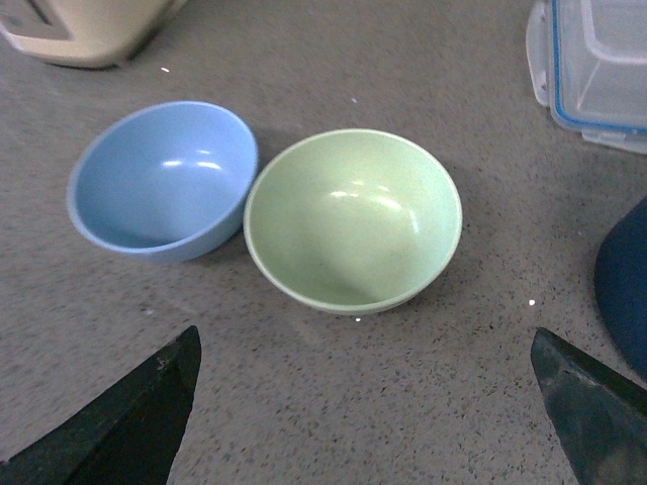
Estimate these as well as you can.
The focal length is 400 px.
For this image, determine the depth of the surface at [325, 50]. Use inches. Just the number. 16.5
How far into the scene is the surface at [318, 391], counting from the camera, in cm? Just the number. 25.3
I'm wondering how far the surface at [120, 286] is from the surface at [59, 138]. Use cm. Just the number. 18.9
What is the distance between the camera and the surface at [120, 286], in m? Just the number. 0.301
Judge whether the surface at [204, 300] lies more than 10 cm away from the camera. yes
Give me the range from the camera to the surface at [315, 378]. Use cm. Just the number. 25.7
